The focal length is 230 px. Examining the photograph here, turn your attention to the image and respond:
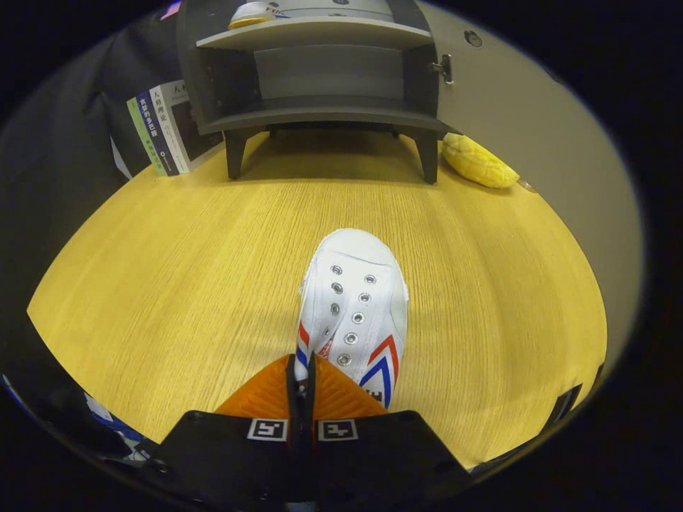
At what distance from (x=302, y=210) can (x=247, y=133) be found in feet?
0.622

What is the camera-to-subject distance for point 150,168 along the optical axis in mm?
442

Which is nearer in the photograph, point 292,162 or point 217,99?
point 217,99

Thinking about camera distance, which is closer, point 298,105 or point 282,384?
point 282,384

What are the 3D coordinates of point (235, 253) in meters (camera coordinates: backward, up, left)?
(-0.235, 0.004, 0.114)

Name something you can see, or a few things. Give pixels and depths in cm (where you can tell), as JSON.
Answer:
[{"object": "dark grey shoe cabinet", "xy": [321, 78]}, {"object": "white canvas shoe", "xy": [355, 302]}, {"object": "wooden table", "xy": [165, 284], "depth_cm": 20.0}]

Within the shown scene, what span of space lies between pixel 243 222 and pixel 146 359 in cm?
21.7

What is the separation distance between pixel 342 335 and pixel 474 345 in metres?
0.134

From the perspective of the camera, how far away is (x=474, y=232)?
0.899ft

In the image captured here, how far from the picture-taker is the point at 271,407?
7.8cm

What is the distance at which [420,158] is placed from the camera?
1.087 feet

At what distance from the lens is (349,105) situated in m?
0.289

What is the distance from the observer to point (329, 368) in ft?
0.376

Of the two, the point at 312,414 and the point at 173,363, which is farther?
the point at 173,363

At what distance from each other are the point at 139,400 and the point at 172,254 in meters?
0.201

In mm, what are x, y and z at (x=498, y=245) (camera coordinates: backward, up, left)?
(-262, 18, -213)

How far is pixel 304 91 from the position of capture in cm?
42.1

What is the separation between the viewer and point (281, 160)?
394mm
